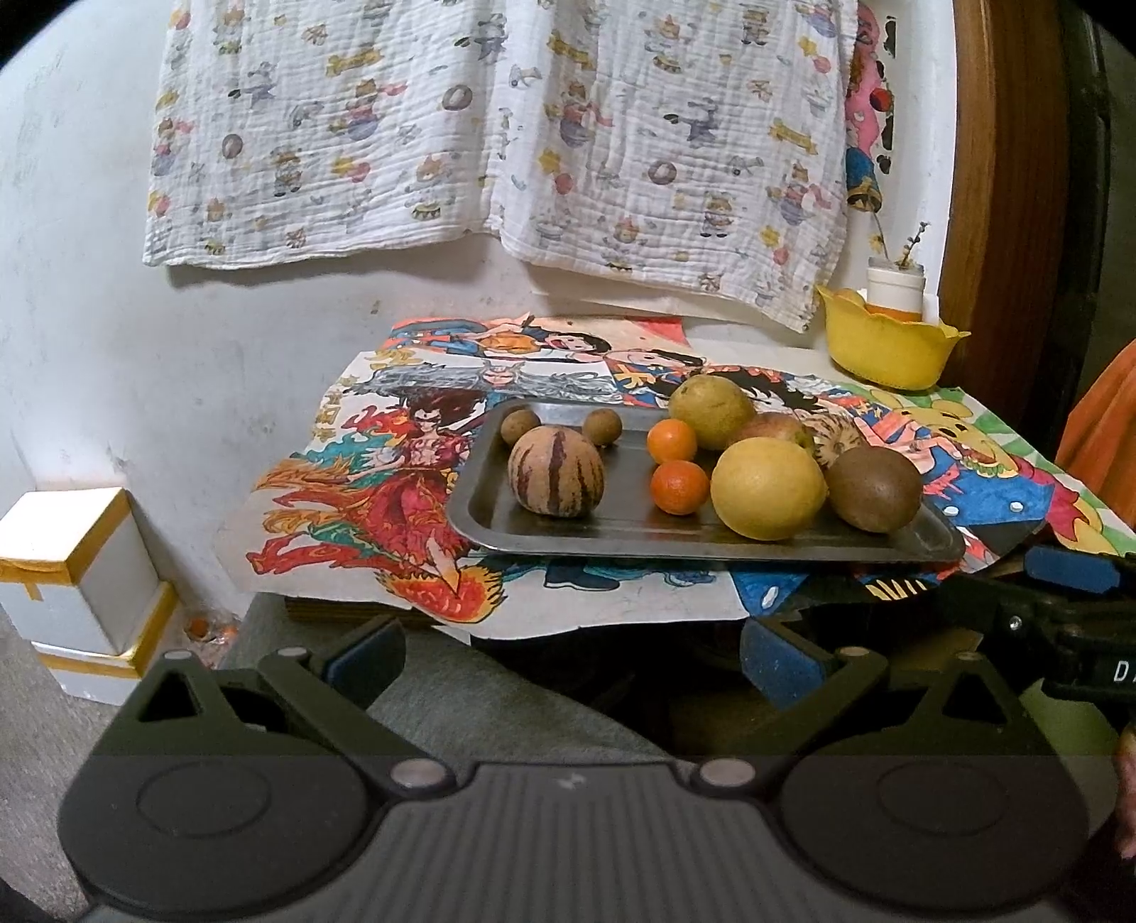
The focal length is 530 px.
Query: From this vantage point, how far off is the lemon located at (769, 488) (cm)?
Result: 25.1 cm
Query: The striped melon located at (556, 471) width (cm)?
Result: 5.1 cm
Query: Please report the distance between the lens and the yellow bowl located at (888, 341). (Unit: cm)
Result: 53.6 cm
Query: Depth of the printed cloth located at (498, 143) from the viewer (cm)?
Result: 52.3 cm
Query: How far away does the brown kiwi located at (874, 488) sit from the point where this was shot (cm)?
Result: 27.2 cm
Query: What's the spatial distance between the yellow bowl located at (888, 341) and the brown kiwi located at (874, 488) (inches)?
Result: 15.0 in
